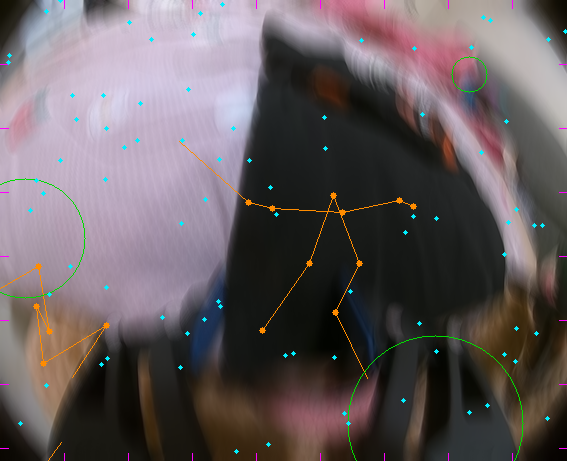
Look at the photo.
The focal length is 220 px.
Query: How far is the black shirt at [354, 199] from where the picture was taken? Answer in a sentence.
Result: I'd say 137mm.
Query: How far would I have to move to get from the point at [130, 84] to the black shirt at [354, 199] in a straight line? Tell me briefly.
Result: roughly 219mm
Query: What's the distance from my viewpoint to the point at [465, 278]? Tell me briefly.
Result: Approximately 163mm.
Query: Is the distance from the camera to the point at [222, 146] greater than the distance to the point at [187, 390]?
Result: Yes
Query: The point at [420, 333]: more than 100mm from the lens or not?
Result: No
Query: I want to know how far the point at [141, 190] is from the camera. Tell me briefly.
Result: 102mm, roughly.
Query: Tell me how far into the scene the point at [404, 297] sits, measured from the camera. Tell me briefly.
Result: Close to 132mm.
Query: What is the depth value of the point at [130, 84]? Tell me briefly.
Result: Depth: 132mm.
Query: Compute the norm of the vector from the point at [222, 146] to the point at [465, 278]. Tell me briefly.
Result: Close to 255mm.
